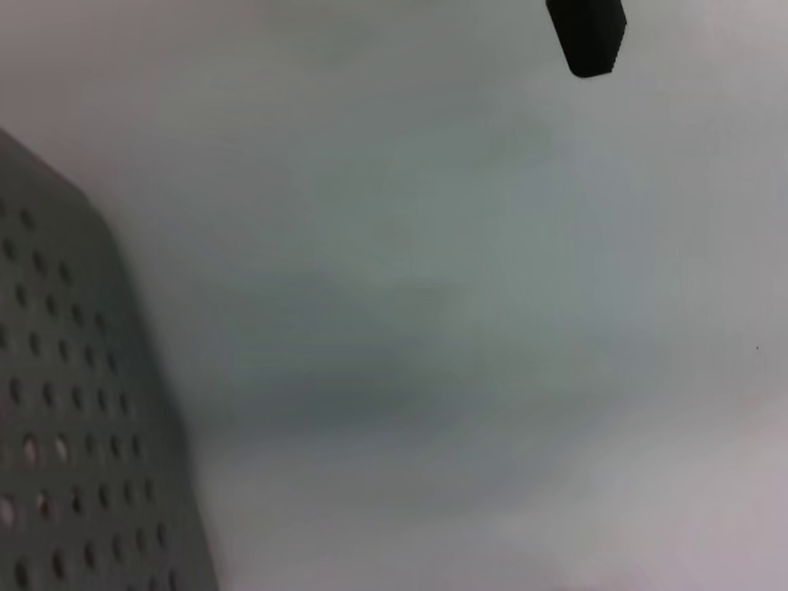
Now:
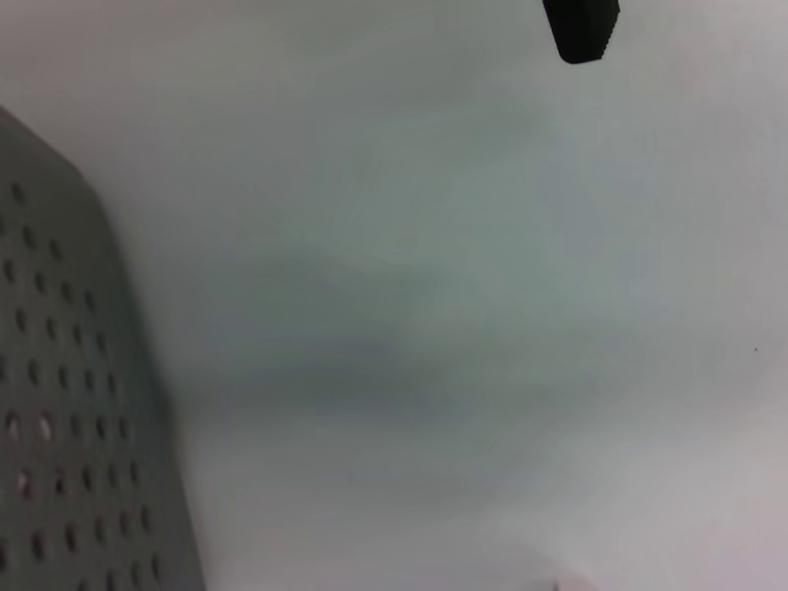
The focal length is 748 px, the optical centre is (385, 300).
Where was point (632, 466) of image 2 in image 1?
[641, 466]
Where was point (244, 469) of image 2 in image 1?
[256, 483]
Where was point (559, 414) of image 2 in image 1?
[566, 417]
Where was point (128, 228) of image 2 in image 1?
[134, 248]
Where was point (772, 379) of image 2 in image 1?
[776, 375]
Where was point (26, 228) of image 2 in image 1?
[36, 252]
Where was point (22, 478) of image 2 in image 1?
[41, 498]
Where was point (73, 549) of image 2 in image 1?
[92, 567]
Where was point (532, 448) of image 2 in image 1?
[541, 452]
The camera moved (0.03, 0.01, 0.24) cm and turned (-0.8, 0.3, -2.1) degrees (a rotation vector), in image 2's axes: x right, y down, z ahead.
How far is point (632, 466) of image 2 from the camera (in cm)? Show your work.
In image 1: (641, 466)
Lens distortion: small
Without the rotation = (641, 466) rotated by (0.8, -0.3, 2.1) degrees = (630, 464)
Parallax in x = 630 − 632 = -2 px, too small to triangulate
Depth ≈ 18.8 cm
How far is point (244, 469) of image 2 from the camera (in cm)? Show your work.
In image 1: (256, 483)
Lens distortion: small
Without the rotation = (256, 483) rotated by (0.8, -0.3, 2.1) degrees = (246, 467)
Parallax in x = 246 − 244 = 2 px, too small to triangulate
Depth ≈ 19.7 cm
